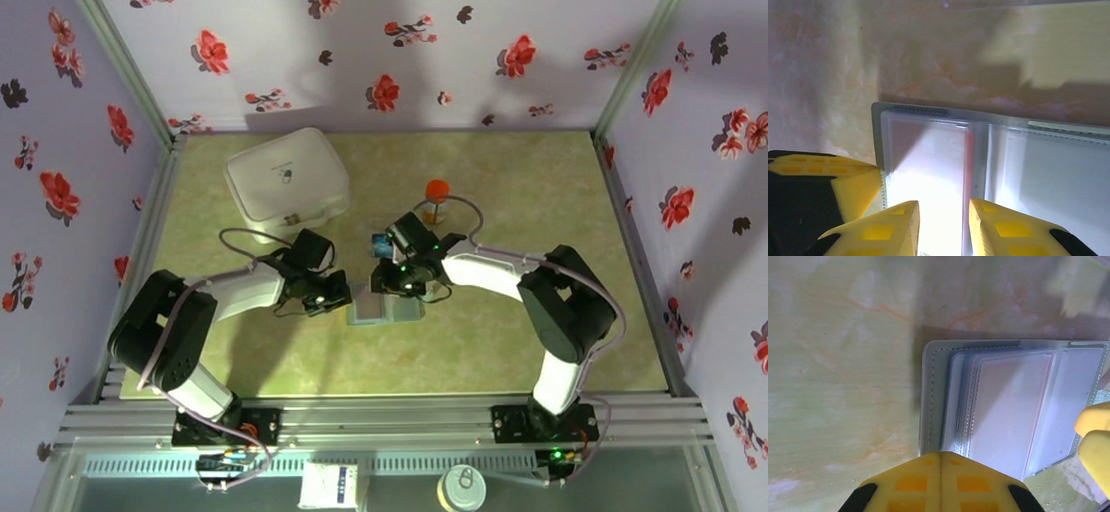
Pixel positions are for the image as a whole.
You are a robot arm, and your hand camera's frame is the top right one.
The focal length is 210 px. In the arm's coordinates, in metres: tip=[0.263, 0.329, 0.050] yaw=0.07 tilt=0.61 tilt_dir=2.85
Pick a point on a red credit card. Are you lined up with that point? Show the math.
Red credit card: pixel (968, 154)
Where the gripper would land if lowered vertically: (968, 186)
Error right in the picture ~ 0.000 m
Error up in the picture ~ 0.018 m
Picture right, in the arm's axes = (cos(yaw), sin(yaw)) = (cos(0.07), sin(0.07)) = (0.998, 0.070)
Picture up, in the arm's axes = (-sin(yaw), cos(yaw)) = (-0.070, 0.998)
Move = error right * picture right + error up * picture up = 0.000 * (0.998, 0.070) + 0.018 * (-0.070, 0.998) = (-0.001, 0.018) m
Target = tip + move = (0.263, 0.329) + (-0.001, 0.018) = (0.262, 0.347) m
Distance to move = sqrt((-0.001)**2 + 0.018**2) = 0.018 m
Lined up (within 0.02 m)? 0.018 < 0.02, so yes
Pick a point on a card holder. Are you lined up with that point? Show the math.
Card holder: pixel (1035, 176)
Where the gripper would land if lowered vertically: (968, 186)
Error right in the picture ~ 0.033 m
Error up in the picture ~ 0.012 m
Picture right, in the arm's axes = (cos(yaw), sin(yaw)) = (cos(0.07), sin(0.07)) = (0.998, 0.070)
Picture up, in the arm's axes = (-sin(yaw), cos(yaw)) = (-0.070, 0.998)
Move = error right * picture right + error up * picture up = 0.033 * (0.998, 0.070) + 0.012 * (-0.070, 0.998) = (0.032, 0.014) m
Target = tip + move = (0.263, 0.329) + (0.032, 0.014) = (0.295, 0.343) m
Distance to move = sqrt(0.032**2 + 0.014**2) = 0.035 m
Lined up (within 0.02 m)? 0.035 >= 0.02, so no
